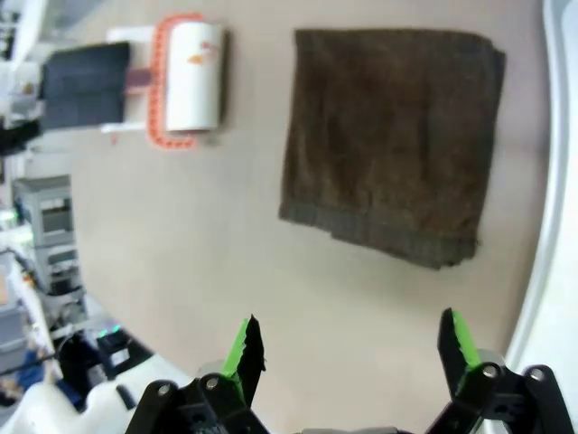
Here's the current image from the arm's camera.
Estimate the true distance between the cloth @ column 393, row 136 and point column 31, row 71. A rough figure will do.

205 cm

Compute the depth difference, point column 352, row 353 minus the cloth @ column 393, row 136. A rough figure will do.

6 cm

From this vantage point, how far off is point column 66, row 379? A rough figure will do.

176 cm

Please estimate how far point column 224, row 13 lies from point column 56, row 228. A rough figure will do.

199 cm

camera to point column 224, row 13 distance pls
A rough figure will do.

29 cm

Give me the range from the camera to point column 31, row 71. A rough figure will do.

132 cm

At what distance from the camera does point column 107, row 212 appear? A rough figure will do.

50 cm

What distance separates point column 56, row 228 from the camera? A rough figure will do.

172 cm

